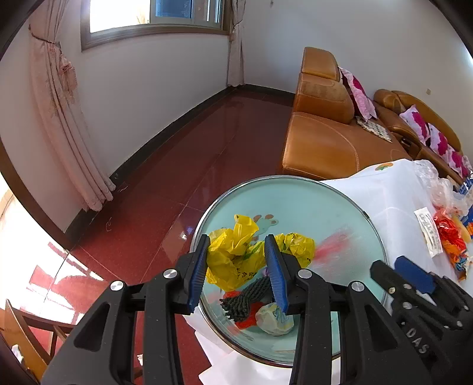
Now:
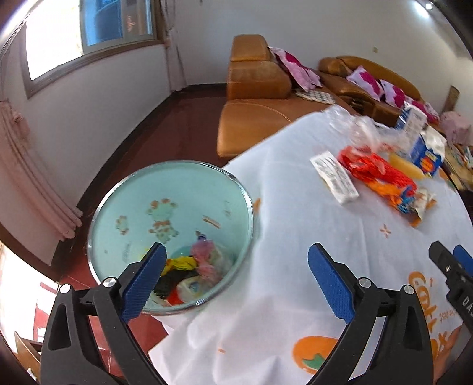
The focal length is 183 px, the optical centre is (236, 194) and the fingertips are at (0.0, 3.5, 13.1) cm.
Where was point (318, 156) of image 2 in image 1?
[419, 210]
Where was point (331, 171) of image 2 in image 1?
[431, 227]
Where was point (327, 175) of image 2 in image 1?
[428, 231]
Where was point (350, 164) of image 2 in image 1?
[439, 224]
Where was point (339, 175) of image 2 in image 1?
[434, 232]
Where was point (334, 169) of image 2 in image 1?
[432, 226]
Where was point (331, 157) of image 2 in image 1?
[428, 213]
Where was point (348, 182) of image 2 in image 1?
[438, 239]
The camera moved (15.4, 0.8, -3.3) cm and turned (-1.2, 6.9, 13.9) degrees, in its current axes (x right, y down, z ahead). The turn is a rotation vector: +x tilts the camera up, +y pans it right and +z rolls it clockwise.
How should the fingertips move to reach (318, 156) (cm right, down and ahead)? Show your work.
In image 1: (419, 210)
Lens distortion: too large to triangulate
Depth: about 25.1 cm
Right of the camera: about 12.3 cm
Down from the camera: about -5.8 cm
Offset = (right, down, depth) - fingertips = (12.3, -5.8, 25.1) - (0.0, 3.5, 13.1) = (12.3, -9.3, 12.0) cm
Between the fingers? no
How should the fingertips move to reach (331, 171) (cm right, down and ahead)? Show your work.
In image 1: (431, 227)
Lens distortion: too large to triangulate
Depth: about 21.7 cm
Right of the camera: about 12.5 cm
Down from the camera: about -3.1 cm
Offset = (right, down, depth) - fingertips = (12.5, -3.1, 21.7) - (0.0, 3.5, 13.1) = (12.5, -6.6, 8.6) cm
Between the fingers? no
